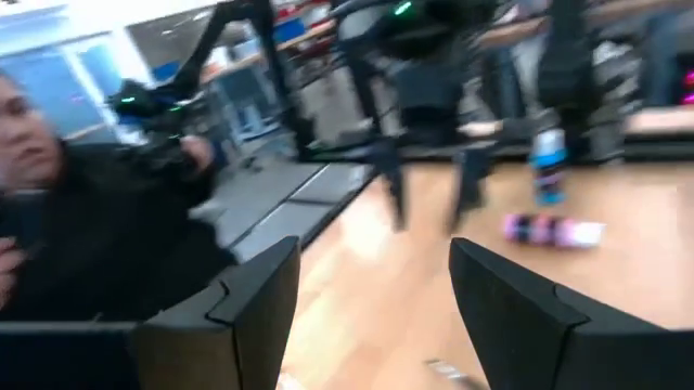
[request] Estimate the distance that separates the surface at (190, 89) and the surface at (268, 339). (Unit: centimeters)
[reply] 74.0 cm.
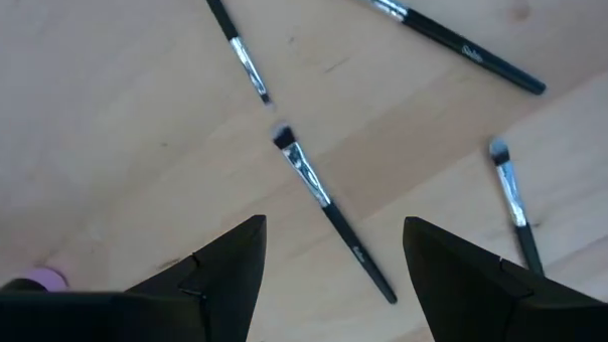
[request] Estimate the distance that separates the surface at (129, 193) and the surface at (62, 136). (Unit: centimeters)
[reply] 5.0 cm.
